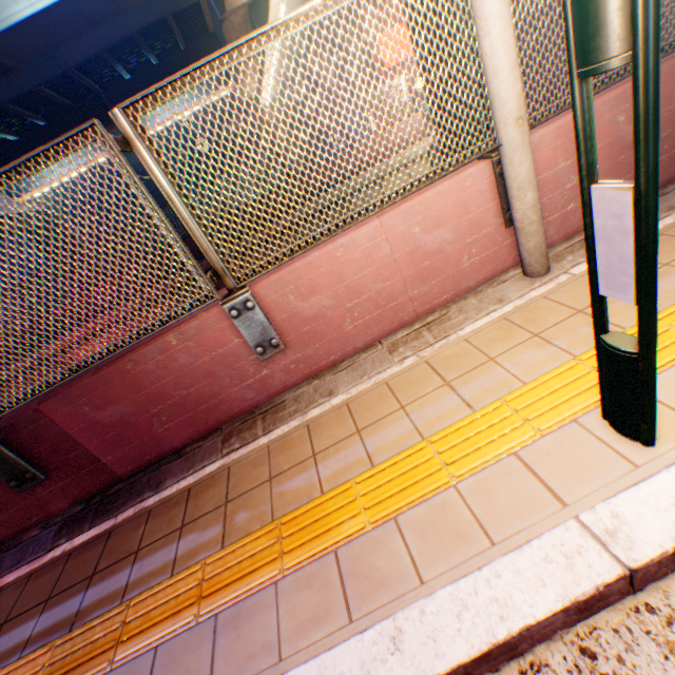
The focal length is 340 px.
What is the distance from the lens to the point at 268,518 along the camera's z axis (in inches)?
81.0

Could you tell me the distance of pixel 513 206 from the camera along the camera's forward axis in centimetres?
257

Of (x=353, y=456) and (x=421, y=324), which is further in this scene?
(x=421, y=324)

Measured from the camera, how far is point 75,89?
17.5 meters

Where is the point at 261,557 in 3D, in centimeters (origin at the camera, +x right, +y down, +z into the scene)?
(-42, 122, 187)

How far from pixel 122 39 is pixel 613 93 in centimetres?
2115

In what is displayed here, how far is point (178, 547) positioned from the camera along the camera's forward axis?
2180mm

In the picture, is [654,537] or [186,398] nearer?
[654,537]

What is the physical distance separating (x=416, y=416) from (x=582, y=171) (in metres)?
1.55

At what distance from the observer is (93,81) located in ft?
58.5

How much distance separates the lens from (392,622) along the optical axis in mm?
1370

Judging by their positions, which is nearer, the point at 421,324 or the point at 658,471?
the point at 658,471

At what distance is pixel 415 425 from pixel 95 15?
15.7 meters

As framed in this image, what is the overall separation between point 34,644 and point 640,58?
3834 mm

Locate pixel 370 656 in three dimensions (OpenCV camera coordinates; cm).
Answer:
(13, 124, 131)

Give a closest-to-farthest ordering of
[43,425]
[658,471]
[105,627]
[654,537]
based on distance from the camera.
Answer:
[654,537] < [658,471] < [105,627] < [43,425]

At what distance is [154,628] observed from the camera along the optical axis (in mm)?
1803

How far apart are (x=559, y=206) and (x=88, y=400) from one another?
422cm

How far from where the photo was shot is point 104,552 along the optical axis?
8.04 feet

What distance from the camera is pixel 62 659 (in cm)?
189

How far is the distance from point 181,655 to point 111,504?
168 centimetres

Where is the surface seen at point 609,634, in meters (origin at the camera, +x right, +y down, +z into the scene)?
(0.99, 1.08, 1.23)

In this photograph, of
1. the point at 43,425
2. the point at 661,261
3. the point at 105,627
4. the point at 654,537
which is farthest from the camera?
the point at 43,425
